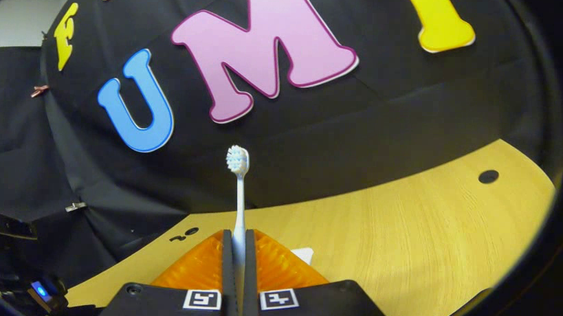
Ranking the point at (256, 253) and the point at (394, 38) by distance from the camera, which comes out farther? Return JSON.

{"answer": "point at (394, 38)"}

What depth would a depth sensor at the camera report for the point at (163, 255), in centimeters? Return JSON.

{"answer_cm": 54.1}

Could you estimate how far the point at (376, 138) is from the camera, in centimeters? Return JSON.

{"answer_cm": 44.2}

please estimate depth for the point at (181, 109)
(in centimeters) Return JSON.

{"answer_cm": 51.3}

If I'm looking through this camera, how far away is the point at (82, 6), in centimeters? Return JSON.

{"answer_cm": 39.0}

Find the distance between the point at (256, 153) and the camera. (in centimeters) Return JSON.

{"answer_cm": 53.4}

